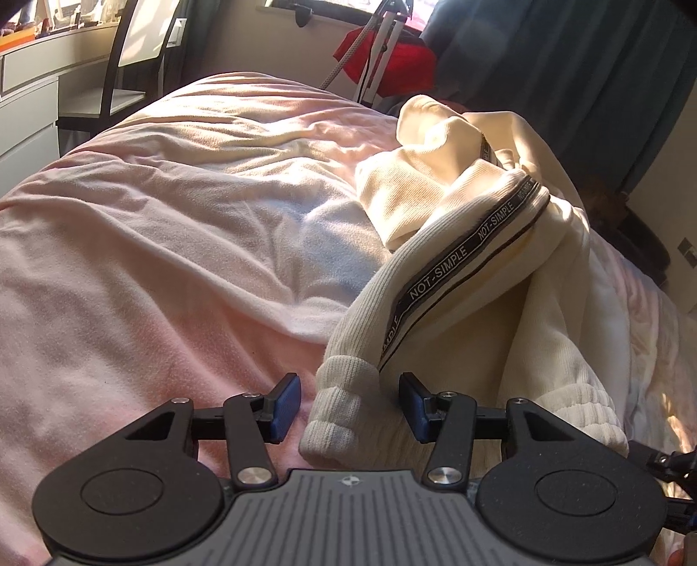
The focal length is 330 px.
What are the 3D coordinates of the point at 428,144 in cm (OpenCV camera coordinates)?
(7.4, -15.6, 28.3)

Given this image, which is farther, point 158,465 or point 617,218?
point 617,218

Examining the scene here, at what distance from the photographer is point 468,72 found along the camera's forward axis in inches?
46.41

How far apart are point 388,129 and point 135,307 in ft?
1.626

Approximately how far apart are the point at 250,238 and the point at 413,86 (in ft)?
4.048

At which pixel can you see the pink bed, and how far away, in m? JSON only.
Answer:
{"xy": [144, 244], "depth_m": 0.168}

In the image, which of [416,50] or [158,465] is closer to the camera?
[158,465]

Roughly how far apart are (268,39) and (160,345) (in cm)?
175.9

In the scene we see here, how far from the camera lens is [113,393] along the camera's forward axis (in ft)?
0.392

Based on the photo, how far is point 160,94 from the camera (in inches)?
46.57

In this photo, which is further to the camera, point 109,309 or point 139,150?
point 139,150

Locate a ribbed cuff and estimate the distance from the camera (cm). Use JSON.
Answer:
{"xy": [338, 403], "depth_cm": 12.0}

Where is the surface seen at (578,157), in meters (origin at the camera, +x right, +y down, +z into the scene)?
(1.298, -0.847, 1.394)

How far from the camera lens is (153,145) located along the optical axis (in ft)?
0.838

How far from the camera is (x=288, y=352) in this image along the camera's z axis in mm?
177

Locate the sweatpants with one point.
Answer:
(471, 270)

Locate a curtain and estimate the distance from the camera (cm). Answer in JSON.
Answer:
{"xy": [566, 79], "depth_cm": 109.3}

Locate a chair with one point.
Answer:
(131,57)

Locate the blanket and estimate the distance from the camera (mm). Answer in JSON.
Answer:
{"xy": [174, 244], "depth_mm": 188}

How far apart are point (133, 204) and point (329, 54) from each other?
1.561m

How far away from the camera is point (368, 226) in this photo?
0.280 metres

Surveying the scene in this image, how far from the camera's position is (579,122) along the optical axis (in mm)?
1232

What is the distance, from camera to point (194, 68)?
1260mm
